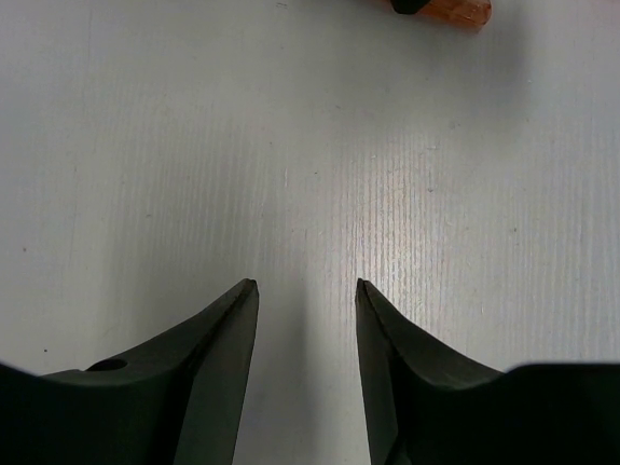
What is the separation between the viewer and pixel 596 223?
0.240 metres

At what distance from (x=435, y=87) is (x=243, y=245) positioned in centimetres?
14.4

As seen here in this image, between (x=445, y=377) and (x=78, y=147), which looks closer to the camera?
(x=445, y=377)

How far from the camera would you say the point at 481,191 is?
0.788ft

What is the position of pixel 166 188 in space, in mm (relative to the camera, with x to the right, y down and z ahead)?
(-80, -24, 238)

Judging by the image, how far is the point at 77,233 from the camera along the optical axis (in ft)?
0.769

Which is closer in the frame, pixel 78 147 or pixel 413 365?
pixel 413 365

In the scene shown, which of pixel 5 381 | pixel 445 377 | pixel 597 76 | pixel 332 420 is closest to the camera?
pixel 5 381

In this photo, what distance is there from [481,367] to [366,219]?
162 millimetres

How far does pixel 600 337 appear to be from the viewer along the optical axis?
0.764 ft

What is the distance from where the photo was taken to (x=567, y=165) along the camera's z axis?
243 millimetres

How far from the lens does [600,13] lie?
9.96 inches

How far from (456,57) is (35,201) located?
254mm

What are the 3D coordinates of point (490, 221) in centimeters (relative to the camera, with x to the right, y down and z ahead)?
(10.3, -0.6, 23.9)

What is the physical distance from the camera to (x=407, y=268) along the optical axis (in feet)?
0.771

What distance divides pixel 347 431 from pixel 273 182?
0.142 m

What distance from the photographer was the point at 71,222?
0.771 feet

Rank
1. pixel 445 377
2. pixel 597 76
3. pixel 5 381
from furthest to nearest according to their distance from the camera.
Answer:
pixel 597 76 > pixel 445 377 > pixel 5 381

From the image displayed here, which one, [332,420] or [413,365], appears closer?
[413,365]

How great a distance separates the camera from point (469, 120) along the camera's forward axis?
0.802ft

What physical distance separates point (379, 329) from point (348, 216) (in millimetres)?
143

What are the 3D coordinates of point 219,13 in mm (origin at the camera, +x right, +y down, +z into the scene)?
(-53, -127, 249)

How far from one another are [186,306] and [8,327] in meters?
0.095
